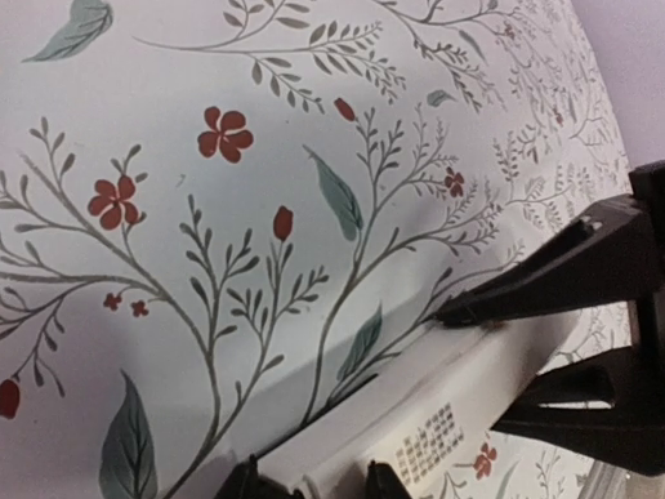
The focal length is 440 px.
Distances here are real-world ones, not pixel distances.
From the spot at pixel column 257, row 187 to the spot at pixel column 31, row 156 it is 0.059 m.
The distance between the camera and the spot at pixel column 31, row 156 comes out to 0.080 m.
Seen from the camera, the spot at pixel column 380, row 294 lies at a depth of 0.142 m.
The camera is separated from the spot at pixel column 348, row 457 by 0.093 m.
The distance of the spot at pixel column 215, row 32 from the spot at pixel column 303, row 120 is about 0.038 m.
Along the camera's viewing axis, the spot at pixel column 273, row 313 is 0.115 m out.
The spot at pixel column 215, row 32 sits 0.115 m from the camera.
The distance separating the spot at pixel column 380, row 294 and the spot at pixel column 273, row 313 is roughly 0.041 m.
